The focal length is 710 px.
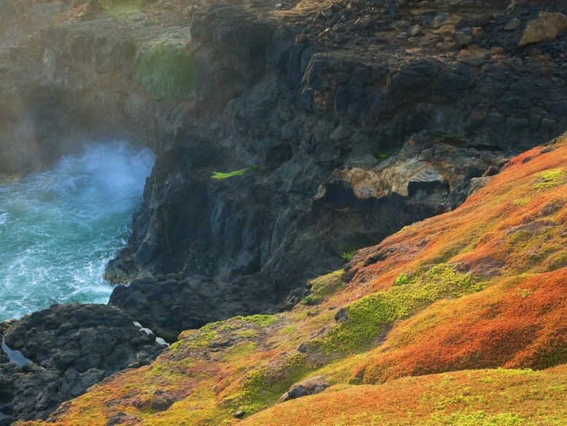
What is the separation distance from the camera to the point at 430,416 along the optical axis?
20.6 metres

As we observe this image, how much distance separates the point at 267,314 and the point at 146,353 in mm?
7326

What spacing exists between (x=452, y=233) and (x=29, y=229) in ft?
159

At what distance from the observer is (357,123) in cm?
5057

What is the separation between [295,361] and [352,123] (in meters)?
24.9

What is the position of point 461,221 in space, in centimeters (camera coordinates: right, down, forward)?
(927, 44, 3703)

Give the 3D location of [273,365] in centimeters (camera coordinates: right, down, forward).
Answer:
(-41, 656, 3042)

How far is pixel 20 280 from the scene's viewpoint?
60461 mm

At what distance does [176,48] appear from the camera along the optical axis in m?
67.7

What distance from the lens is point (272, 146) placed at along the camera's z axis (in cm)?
5684

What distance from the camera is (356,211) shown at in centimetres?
4732

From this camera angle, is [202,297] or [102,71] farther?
[102,71]

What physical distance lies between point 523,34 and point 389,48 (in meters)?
9.43

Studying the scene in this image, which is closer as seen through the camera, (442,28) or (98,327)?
(98,327)

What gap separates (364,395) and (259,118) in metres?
37.2

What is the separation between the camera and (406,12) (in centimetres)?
5582

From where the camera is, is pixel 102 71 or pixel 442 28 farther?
pixel 102 71

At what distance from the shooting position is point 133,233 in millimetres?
64141

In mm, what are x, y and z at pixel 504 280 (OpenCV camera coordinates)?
(8546, 2626, 27457)

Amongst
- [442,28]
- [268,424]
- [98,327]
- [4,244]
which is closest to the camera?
[268,424]

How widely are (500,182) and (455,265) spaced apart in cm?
1034

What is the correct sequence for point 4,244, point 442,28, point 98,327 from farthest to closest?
1. point 4,244
2. point 442,28
3. point 98,327

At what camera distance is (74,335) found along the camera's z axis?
4284cm
